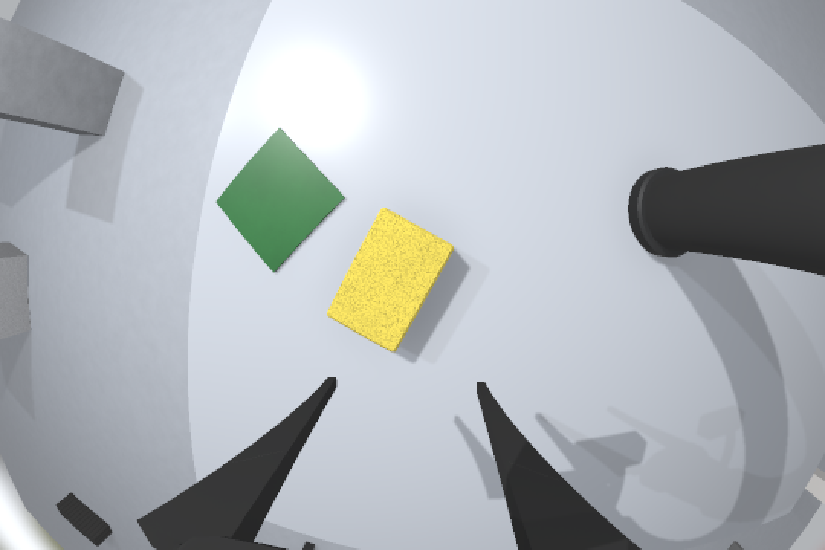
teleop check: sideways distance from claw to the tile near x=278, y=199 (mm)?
left by 128 mm
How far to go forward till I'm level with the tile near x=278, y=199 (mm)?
146 mm
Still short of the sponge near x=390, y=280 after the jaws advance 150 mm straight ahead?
no
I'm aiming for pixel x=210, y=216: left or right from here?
left
